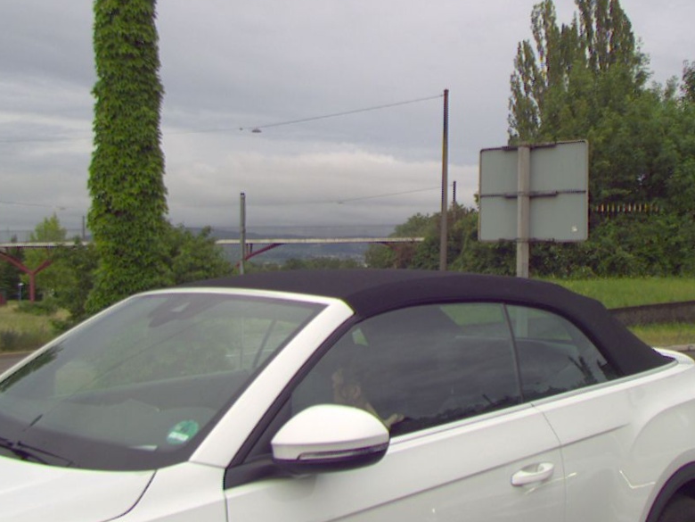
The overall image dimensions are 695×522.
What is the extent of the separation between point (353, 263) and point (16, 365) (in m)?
1.28

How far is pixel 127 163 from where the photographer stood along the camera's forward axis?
1422 centimetres

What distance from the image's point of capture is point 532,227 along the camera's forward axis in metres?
14.2

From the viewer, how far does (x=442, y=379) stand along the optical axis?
4069mm

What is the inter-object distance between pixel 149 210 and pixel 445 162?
2967cm

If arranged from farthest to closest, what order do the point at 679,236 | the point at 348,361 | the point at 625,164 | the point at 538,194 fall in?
the point at 625,164
the point at 679,236
the point at 538,194
the point at 348,361

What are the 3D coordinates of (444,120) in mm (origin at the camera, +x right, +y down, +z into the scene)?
(4688, -6499, 42753)

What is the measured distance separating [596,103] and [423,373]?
120 feet

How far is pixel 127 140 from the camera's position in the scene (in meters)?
14.3

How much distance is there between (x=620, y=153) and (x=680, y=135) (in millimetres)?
2290

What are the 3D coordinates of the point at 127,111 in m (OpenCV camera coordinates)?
(-3.52, -2.29, 14.27)

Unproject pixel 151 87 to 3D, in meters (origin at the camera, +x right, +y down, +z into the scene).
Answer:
(-3.21, -2.71, 14.56)

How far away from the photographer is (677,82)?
42.0m

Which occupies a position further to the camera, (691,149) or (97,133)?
(691,149)

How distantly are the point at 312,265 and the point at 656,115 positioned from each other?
32.8 meters

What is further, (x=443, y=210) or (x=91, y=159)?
(x=443, y=210)

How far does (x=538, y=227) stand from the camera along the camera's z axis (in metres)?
14.2

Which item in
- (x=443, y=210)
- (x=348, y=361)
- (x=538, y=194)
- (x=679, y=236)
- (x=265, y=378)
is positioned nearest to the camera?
(x=265, y=378)

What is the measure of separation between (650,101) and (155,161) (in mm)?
24189

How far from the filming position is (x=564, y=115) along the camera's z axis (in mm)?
34566

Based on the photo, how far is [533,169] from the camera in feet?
46.6

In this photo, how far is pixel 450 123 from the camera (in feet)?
141

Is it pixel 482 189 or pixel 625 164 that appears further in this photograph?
pixel 625 164
